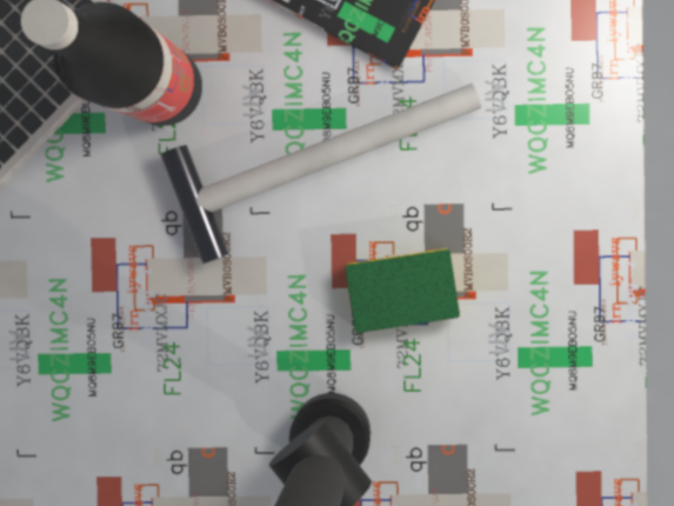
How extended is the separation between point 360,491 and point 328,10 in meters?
0.434

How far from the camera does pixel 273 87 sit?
0.878 m

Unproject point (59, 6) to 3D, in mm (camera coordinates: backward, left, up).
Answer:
(-583, 174, 154)

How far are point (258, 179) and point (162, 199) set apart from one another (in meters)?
0.100

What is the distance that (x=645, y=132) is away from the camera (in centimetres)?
164.8

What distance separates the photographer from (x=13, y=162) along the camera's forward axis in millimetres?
882

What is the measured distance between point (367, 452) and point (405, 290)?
0.154m

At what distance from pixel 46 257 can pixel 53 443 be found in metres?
0.180

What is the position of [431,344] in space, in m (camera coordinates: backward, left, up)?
(-0.880, -0.090, -0.087)

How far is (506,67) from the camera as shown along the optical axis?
865mm

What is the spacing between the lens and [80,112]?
0.890 m

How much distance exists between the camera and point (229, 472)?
89.7 centimetres

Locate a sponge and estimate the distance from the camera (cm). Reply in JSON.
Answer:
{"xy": [402, 291], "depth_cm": 85.2}

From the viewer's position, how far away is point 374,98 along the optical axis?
2.865 ft

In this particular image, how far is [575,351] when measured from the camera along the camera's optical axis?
2.864 feet

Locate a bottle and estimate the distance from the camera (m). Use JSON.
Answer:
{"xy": [115, 60], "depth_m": 0.665}
